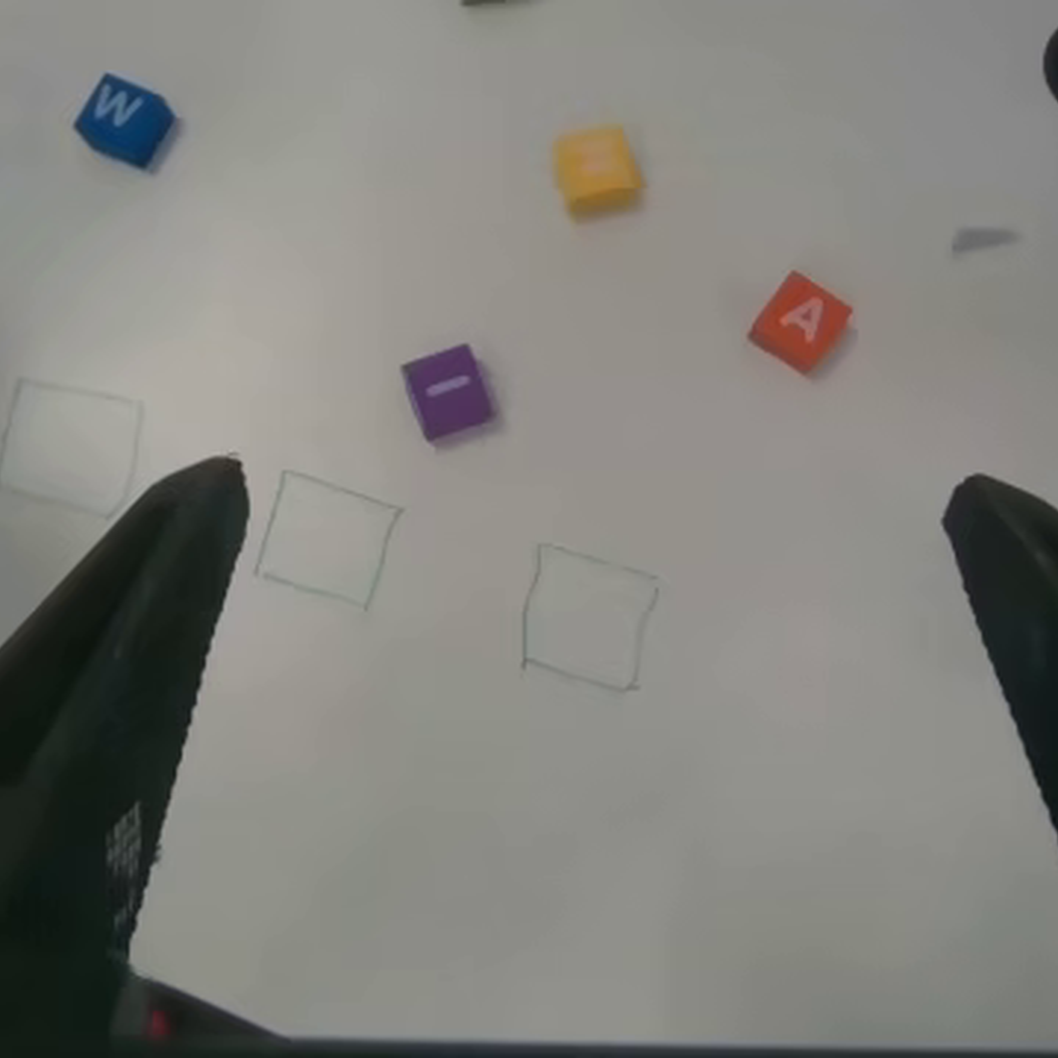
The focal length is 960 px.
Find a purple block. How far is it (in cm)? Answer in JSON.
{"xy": [448, 386], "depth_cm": 38.5}
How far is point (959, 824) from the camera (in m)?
0.367
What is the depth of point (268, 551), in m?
0.391
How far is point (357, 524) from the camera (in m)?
0.392
